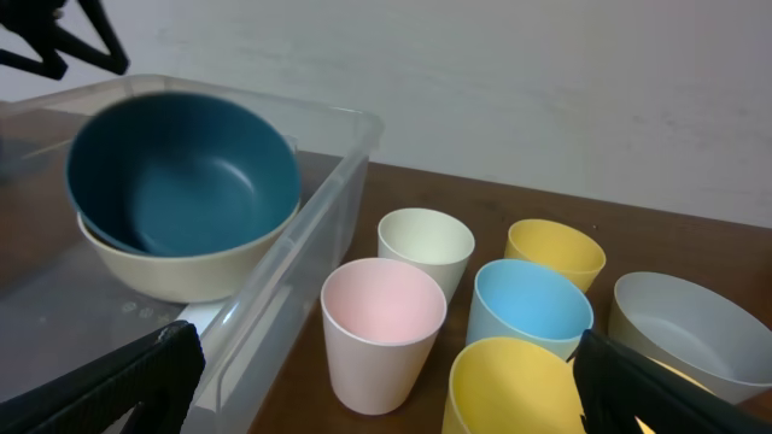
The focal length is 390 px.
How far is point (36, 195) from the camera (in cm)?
32.0
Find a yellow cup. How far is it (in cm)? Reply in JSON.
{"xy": [545, 242], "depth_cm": 35.1}
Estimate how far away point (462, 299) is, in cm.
37.1
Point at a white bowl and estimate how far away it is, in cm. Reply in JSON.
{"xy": [673, 321], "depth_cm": 36.6}
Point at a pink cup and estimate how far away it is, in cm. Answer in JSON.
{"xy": [384, 306], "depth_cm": 28.3}
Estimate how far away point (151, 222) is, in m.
0.346
